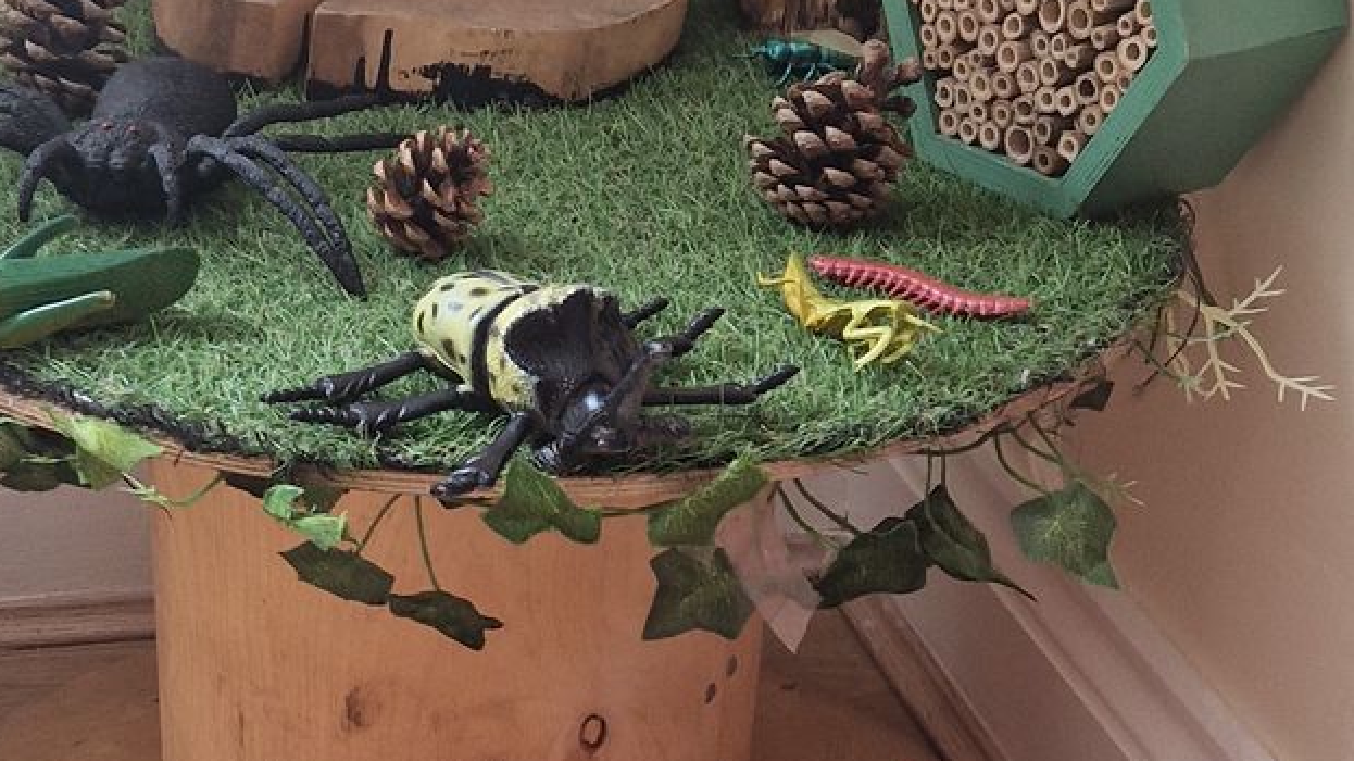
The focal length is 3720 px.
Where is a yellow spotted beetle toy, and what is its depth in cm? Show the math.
Position in the image: (529, 377)
Edge pixels: (274, 388), (790, 368)
Span in the image = √((790 − 274)² + (388 − 368)²) = 516 px
Real span ≈ 16.1 cm
Depth = focal length × real span / span in the image = 3720 × 16.1 / 516 = 116.1 cm
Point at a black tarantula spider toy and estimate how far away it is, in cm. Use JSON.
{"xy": [131, 151], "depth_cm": 129.7}
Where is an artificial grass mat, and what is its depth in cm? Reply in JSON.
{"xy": [535, 225], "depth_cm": 131.0}
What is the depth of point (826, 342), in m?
1.239
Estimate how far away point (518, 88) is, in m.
1.391
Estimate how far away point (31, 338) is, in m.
1.227
